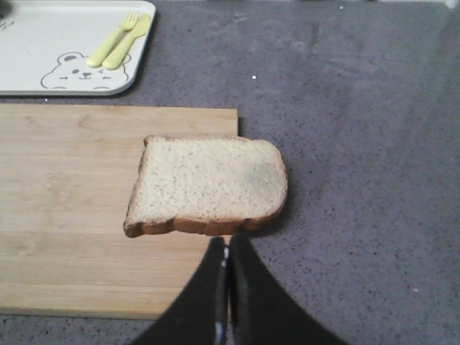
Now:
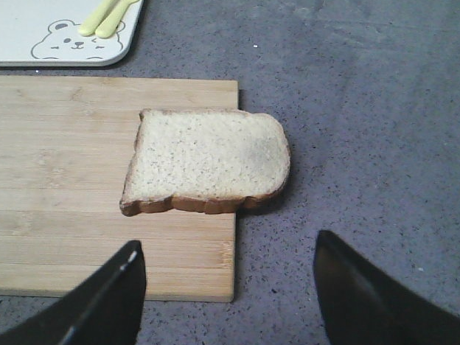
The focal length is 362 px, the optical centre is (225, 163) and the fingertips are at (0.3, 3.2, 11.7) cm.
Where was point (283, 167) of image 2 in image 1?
[281, 191]
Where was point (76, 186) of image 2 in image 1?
[81, 209]
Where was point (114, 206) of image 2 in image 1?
[118, 227]
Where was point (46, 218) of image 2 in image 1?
[52, 239]
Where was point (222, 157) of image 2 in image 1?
[223, 181]
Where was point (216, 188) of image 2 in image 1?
[216, 210]
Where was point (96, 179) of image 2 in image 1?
[101, 202]
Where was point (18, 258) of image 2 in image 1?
[24, 278]
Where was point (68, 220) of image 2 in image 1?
[73, 241]
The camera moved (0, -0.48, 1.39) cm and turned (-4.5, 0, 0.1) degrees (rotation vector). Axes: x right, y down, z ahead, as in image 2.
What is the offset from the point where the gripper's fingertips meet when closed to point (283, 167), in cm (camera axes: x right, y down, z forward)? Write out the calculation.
Same point in image 1: (281, 191)
Lens distortion: small
Corrected for the turn = (281, 191) rotated by (4.5, 0, -0.1) degrees = (281, 162)
Parallax in y = 162 - 167 = -5 px, too small to triangulate
Estimated depth ≈ 30.6 cm
Right of the camera = (x - centre x) · depth / focal length = (283 - 225) · 30.6 / 362 = 4.9 cm
Down from the camera = (y - centre y) · depth / focal length = (167 - 163) · 30.6 / 362 = 0.3 cm
Offset = (right, down, depth) - fingertips = (4.9, 0.3, 30.6) - (0.3, 3.2, 11.7) = (4.6, -2.9, 18.9) cm
Is that point where the fingertips would close? no
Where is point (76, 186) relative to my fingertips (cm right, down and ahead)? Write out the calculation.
Same point in image 1: (81, 209)
Lens distortion: small
Corrected for the turn = (81, 209) rotated by (4.5, 0, -0.1) degrees = (82, 181)
Parallax in x = 82 - 76 = 6 px, too small to triangulate
Estimated depth ≈ 31.6 cm
Right of the camera = (x - centre x) · depth / focal length = (76 - 225) · 31.6 / 362 = -13.0 cm
Down from the camera = (y - centre y) · depth / focal length = (186 - 163) · 31.6 / 362 = 2.0 cm
Offset = (right, down, depth) - fingertips = (-13.0, 2.0, 31.6) - (0.3, 3.2, 11.7) = (-13.3, -1.2, 19.9) cm
Is that point where the fingertips would close? no
